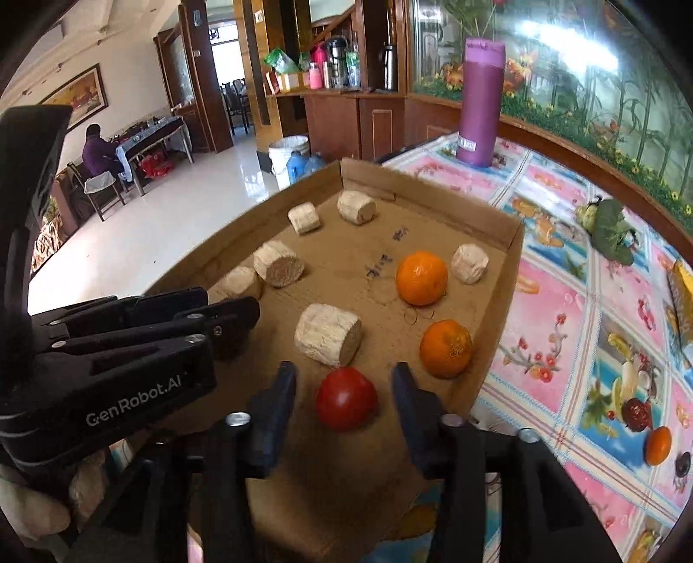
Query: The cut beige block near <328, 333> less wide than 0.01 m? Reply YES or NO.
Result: NO
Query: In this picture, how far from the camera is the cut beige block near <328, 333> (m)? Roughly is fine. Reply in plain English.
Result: Depth: 0.13 m.
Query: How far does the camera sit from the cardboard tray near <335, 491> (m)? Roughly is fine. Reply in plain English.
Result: The cardboard tray near <335, 491> sits about 0.11 m away.
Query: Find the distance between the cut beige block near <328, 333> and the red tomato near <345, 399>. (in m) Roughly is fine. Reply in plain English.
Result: ~0.04 m
